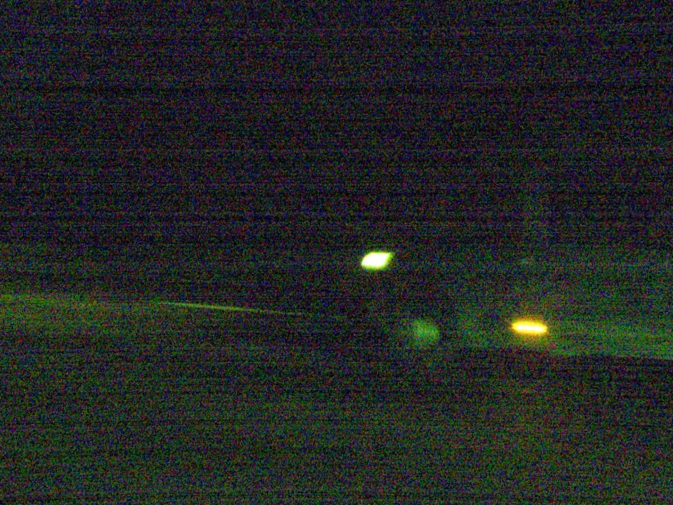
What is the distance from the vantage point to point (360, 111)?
17069mm

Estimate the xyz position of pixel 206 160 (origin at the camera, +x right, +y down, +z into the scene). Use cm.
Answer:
(-419, -283, 2151)

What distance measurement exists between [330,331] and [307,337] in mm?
634

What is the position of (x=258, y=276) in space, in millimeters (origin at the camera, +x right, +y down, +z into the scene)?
(-1992, 565, 17298)

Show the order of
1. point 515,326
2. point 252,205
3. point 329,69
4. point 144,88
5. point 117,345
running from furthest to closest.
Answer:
1. point 252,205
2. point 144,88
3. point 329,69
4. point 117,345
5. point 515,326

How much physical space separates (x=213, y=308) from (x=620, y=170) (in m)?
7.55

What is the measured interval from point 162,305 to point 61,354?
460 centimetres

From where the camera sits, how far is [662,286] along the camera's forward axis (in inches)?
239

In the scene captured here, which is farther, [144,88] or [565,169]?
[144,88]

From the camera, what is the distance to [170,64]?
22184 millimetres

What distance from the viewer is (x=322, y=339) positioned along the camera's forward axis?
874 centimetres

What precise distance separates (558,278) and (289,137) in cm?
1403

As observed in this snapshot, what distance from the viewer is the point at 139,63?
21.5 m

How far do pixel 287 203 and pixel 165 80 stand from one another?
5.61 m

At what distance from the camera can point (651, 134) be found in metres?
6.12

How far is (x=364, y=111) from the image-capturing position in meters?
17.0

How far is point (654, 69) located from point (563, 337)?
1170 cm

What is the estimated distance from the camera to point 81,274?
19304 millimetres

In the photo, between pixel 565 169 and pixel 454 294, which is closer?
pixel 565 169

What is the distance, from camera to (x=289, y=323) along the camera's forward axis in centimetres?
1016

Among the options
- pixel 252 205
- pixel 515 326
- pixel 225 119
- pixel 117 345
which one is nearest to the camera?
pixel 515 326

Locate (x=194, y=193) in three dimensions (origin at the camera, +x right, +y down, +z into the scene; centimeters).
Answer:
(-426, -169, 2009)
